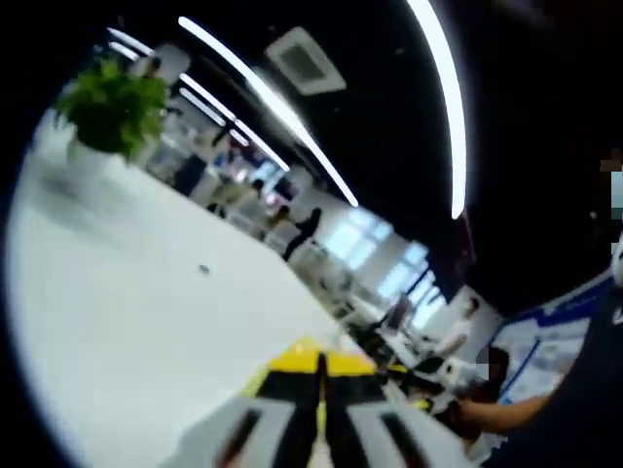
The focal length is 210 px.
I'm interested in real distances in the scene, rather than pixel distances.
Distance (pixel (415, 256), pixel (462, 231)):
3.60 m.
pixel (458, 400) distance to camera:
0.27 m.
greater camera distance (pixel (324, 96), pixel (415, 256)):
Pixel (415, 256).
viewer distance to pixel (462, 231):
0.87 m.
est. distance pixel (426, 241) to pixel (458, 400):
4.53 m.
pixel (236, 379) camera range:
0.27 m.
